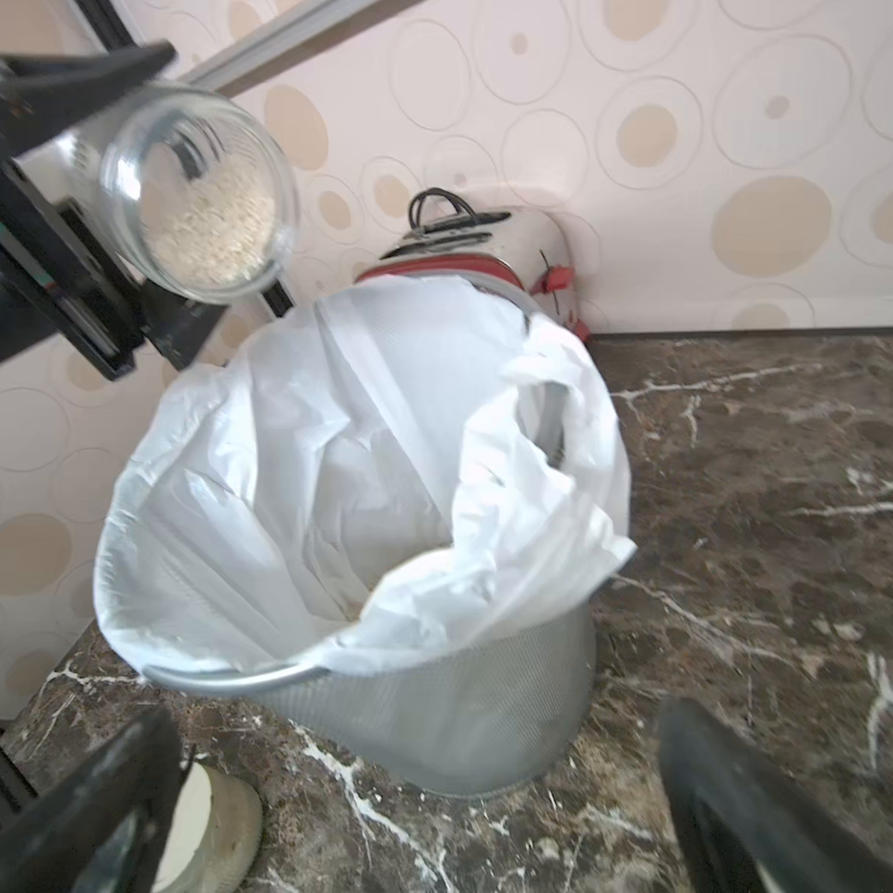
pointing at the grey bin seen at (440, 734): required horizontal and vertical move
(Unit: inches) Right 0.4in, down 7.2in.
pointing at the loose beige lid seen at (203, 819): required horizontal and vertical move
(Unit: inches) Left 6.4in, down 12.1in.
